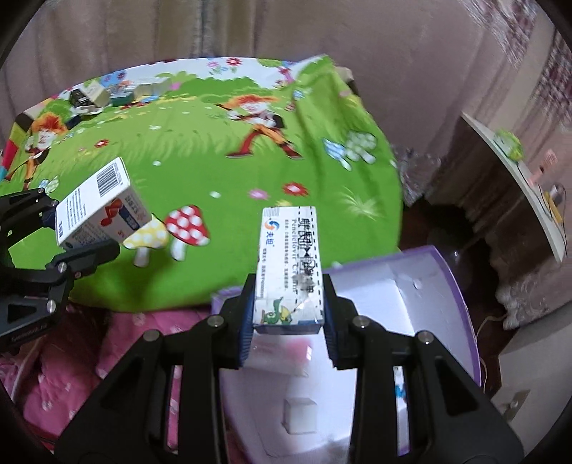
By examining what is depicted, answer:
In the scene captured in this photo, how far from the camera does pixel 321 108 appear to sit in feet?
1.288

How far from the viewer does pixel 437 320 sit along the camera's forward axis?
0.860 feet

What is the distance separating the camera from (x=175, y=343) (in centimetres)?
6.7

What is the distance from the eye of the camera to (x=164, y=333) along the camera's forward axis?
0.646 ft

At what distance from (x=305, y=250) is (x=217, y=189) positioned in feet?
0.654

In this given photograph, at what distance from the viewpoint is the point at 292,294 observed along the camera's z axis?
9.9cm

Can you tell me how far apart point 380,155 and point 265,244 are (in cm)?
27.7

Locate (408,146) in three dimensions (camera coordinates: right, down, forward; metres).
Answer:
(0.469, -0.306, 0.741)

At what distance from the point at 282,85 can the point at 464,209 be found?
1468mm

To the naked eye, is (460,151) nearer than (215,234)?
No

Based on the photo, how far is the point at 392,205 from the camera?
0.295 metres

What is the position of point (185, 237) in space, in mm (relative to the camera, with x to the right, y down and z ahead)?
(-118, 16, 230)

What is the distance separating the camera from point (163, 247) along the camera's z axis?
0.217 meters

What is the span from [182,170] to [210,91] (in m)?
0.313

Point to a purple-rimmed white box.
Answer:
(429, 303)

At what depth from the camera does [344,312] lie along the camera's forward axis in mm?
86

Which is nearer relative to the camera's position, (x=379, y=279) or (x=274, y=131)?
(x=379, y=279)

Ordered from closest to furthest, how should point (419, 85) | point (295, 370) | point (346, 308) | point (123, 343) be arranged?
point (346, 308) < point (123, 343) < point (295, 370) < point (419, 85)
